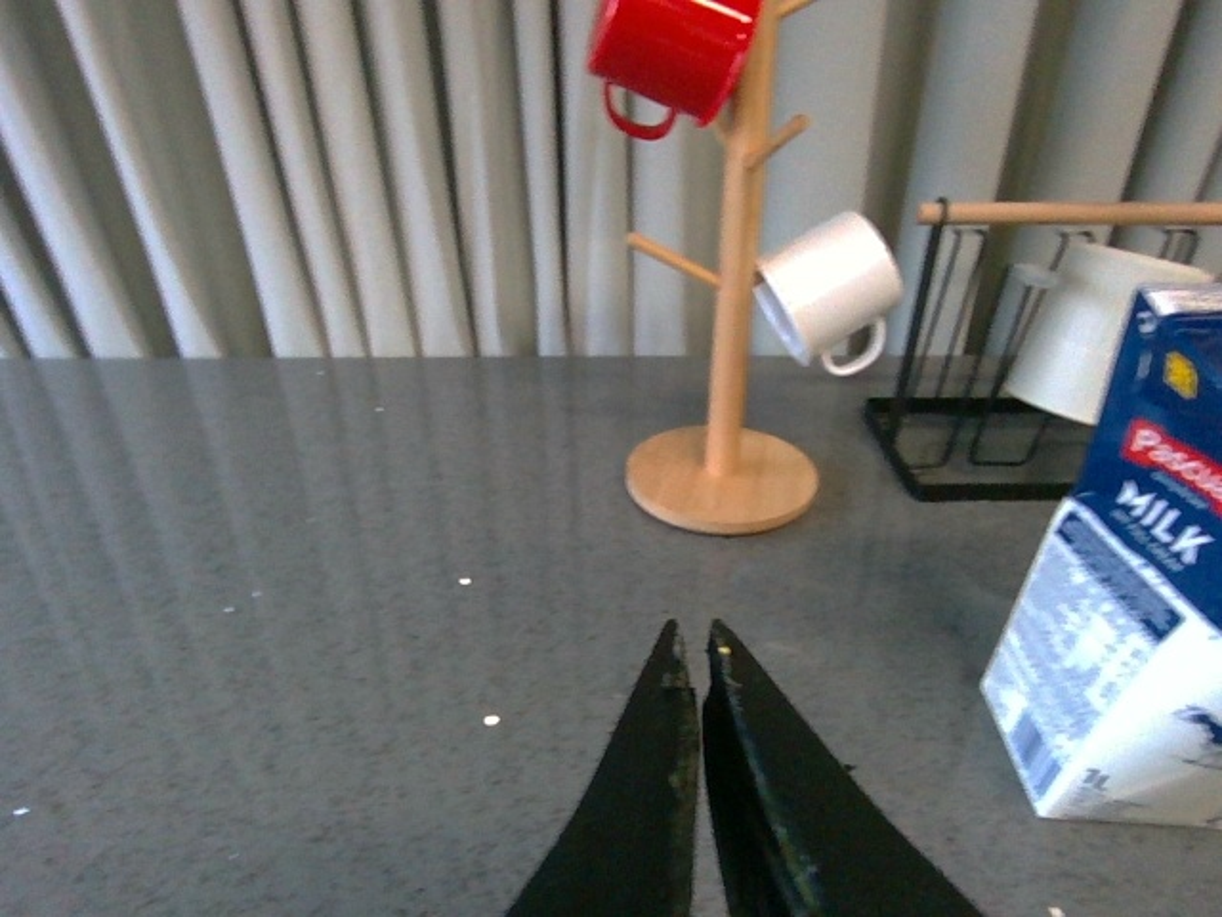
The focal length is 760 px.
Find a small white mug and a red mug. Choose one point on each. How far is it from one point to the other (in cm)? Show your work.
Small white mug: at (829, 287), depth ≈ 42.7 cm
Red mug: at (669, 58), depth ≈ 35.4 cm
Difference in the image plane ≈ 13.1 cm
Depth difference = 42.7 - 35.4 = 7.3 cm
Straight-line distance = √(difference in the image plane² + depth difference²) = √(13.1² + 7.3²) = 15.0 cm
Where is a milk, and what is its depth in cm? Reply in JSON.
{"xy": [1131, 572], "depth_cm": 26.7}
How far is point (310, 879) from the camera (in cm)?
28.0
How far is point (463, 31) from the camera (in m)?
0.569
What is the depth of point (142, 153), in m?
0.617
